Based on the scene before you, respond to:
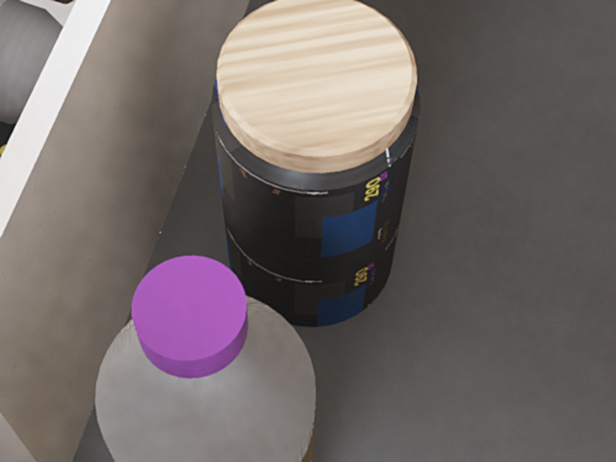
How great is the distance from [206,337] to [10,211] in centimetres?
9.6

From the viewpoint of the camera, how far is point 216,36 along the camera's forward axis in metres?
0.543

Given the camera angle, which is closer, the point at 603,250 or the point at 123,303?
the point at 123,303

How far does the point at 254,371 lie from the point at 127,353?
0.039 metres

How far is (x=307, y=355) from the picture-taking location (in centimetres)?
34.4

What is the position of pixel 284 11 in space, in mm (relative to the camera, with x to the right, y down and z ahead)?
(-9, -82, 404)

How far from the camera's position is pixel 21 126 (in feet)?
1.166

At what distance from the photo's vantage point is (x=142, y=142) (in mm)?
463

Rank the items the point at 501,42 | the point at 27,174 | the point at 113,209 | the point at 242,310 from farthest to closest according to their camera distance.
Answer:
the point at 501,42
the point at 113,209
the point at 27,174
the point at 242,310

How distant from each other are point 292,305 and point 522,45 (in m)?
0.209

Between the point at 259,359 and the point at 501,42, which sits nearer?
the point at 259,359

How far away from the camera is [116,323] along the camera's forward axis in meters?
0.493

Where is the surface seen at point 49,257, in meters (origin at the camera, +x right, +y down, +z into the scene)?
(-0.091, 0.009, 0.384)

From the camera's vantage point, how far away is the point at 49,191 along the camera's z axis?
1.208 ft

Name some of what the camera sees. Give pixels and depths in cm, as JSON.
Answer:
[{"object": "jar", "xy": [314, 154], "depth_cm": 37.6}]

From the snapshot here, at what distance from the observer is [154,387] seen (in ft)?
0.996

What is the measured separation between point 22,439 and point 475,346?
210 mm

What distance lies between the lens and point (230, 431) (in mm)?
311
